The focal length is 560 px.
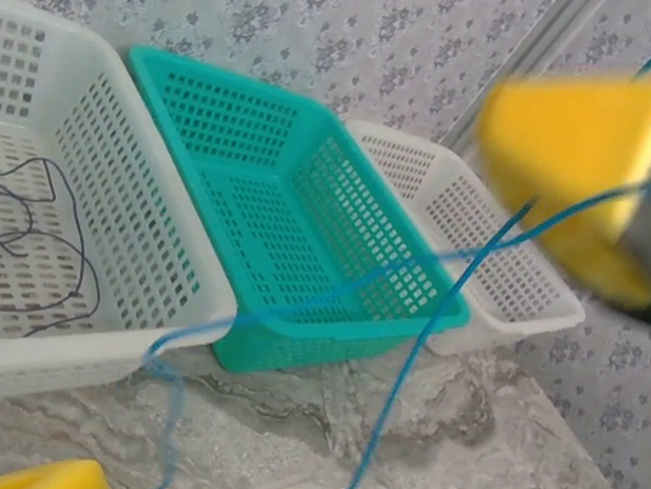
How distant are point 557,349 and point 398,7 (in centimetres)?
51.5

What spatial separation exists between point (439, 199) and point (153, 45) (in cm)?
48.4

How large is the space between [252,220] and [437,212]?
1.185ft

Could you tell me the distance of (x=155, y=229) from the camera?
16.89 inches

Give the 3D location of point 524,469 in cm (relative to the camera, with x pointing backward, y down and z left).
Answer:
(-58.5, 24.8, -21.9)

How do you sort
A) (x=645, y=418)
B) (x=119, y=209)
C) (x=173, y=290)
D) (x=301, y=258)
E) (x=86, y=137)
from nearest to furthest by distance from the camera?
(x=173, y=290) → (x=119, y=209) → (x=86, y=137) → (x=301, y=258) → (x=645, y=418)

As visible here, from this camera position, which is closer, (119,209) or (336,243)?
(119,209)

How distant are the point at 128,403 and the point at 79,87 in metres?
0.289

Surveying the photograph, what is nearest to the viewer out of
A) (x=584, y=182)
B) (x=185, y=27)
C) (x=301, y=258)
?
(x=584, y=182)

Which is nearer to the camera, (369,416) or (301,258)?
(369,416)

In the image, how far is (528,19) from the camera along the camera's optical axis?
2.608 ft

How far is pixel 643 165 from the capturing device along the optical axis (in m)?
0.110

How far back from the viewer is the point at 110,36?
557mm

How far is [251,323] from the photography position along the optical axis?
0.401m

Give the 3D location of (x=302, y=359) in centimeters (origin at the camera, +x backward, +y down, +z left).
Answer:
(-49.1, 10.1, 2.0)

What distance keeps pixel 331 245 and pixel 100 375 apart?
343 mm

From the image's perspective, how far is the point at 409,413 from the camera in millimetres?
552

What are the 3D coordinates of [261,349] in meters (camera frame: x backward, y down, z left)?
(-0.426, 0.080, 0.048)

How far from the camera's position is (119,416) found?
0.392 m

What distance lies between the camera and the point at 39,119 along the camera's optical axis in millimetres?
542

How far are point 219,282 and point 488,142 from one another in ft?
0.922

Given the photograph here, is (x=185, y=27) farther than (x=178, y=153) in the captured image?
Yes

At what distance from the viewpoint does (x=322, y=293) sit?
0.613m
